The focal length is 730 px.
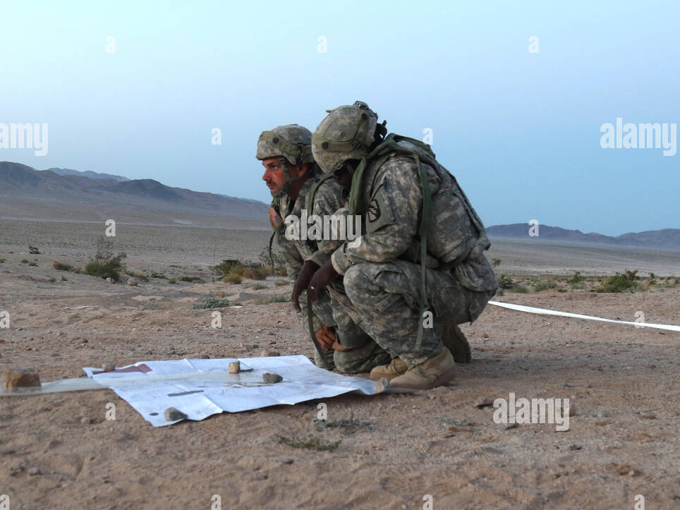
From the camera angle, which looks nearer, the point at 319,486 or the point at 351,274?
the point at 319,486

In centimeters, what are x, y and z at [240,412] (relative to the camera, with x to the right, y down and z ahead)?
(-50, 79, 364)

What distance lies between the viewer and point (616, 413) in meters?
3.78

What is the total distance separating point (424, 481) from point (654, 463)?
0.96 metres

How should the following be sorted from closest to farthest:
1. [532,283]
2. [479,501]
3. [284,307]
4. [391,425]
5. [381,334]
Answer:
1. [479,501]
2. [391,425]
3. [381,334]
4. [284,307]
5. [532,283]

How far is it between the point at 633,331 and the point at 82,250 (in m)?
28.6

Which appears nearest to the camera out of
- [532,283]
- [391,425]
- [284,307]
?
[391,425]

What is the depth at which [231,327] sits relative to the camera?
7.14 m

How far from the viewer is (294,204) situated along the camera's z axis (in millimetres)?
4787

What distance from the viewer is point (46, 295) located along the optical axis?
1051 centimetres

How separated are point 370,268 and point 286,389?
2.73ft

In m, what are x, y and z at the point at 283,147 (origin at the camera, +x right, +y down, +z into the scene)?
(-0.36, -0.68, 4.66)

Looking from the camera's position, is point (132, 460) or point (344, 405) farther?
point (344, 405)

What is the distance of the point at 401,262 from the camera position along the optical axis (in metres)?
4.15

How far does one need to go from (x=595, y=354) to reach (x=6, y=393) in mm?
4110

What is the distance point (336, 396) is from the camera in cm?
403

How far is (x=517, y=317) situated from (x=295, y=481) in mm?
5762

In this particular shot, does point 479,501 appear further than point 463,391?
No

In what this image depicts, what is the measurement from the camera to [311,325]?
15.4 feet

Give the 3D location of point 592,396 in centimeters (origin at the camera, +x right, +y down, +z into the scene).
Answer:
(142, 80, 414)

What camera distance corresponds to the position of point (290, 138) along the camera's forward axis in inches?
184

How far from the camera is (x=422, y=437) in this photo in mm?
3369

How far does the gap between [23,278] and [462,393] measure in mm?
11048
